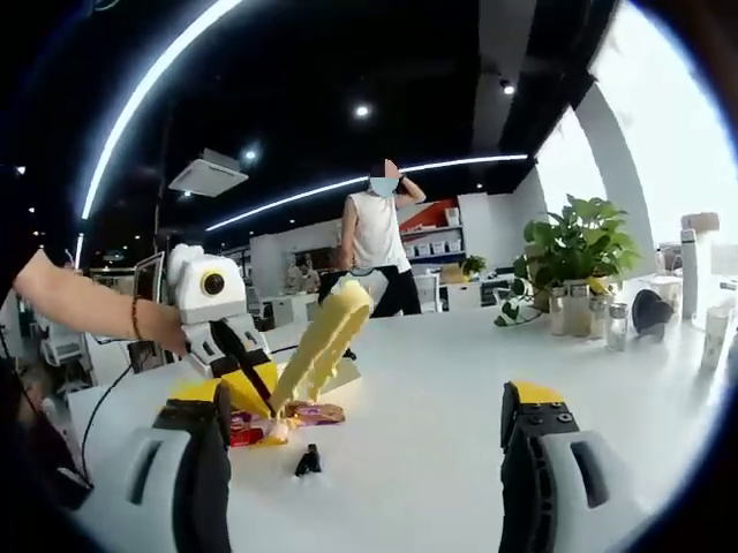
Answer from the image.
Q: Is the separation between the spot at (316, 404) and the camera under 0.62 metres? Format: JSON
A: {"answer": true}
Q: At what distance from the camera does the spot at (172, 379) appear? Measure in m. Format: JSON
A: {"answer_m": 0.42}
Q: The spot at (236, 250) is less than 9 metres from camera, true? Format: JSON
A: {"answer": true}
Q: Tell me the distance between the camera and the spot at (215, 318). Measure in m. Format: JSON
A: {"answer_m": 0.21}
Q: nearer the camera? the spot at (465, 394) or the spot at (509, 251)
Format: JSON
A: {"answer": "spot at (465, 394)"}
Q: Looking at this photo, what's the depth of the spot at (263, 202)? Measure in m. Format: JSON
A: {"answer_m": 4.59}
